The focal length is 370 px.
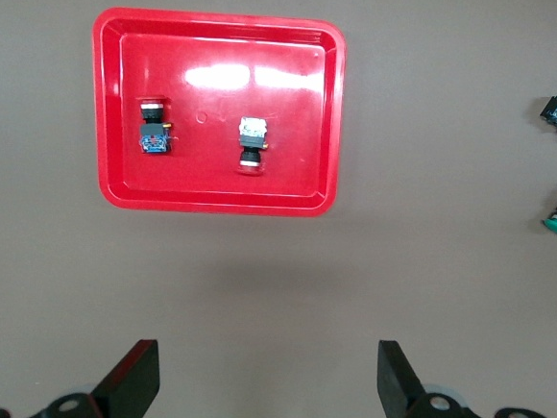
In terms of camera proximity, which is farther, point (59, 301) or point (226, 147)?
point (59, 301)

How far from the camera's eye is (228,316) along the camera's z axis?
23.41 inches

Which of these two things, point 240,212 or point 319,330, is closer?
point 240,212

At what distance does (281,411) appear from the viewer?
2.064ft

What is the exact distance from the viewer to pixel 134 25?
498 mm

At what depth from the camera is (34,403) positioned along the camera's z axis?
0.627m

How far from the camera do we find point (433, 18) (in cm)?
50.7

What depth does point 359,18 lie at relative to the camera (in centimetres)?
50.8

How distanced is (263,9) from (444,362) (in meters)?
0.618

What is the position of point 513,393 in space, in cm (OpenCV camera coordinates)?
(40.5, 31.8, 62.1)

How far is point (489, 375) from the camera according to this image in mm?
615

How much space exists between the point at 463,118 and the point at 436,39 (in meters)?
0.118

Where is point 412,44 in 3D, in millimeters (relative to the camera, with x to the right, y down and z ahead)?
(189, -232, 514)

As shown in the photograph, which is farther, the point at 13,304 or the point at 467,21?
the point at 13,304

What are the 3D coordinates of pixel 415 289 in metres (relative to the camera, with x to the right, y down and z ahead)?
(0.219, 0.129, 0.585)

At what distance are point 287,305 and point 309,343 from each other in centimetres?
7.7

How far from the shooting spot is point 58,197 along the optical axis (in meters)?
0.559

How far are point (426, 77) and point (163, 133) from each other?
0.379 metres

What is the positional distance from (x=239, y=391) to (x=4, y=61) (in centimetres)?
60.3

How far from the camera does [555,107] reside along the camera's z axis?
0.508m

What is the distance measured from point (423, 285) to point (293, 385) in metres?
0.271
